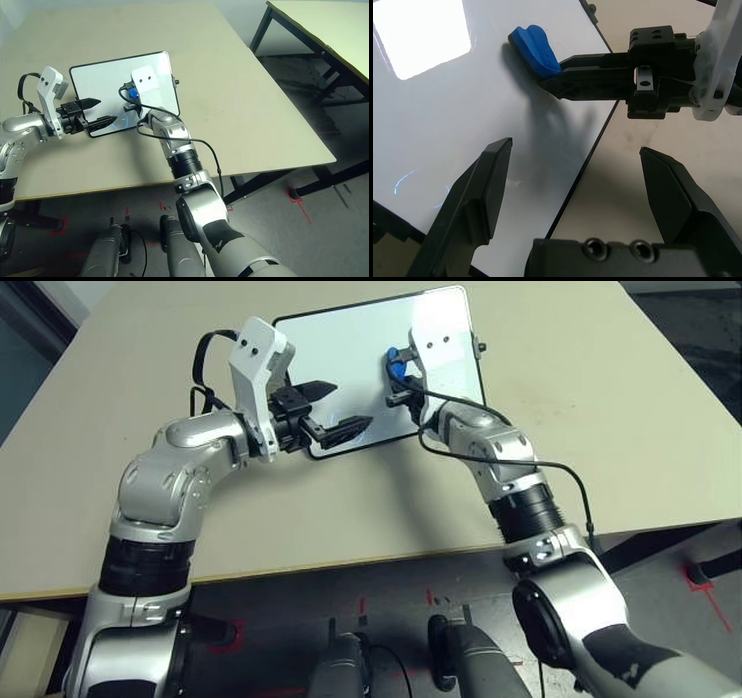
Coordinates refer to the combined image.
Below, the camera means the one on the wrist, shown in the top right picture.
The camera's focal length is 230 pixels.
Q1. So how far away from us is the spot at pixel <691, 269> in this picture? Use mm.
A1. Roughly 55mm.

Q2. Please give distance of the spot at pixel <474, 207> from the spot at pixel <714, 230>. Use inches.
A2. Roughly 3.2in.

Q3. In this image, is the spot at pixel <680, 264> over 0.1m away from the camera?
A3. No.

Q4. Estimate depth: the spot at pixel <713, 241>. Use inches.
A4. Roughly 2.9in.

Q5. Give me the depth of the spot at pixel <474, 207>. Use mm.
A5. Roughly 77mm.

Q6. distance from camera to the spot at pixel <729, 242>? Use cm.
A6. Roughly 6.8cm.

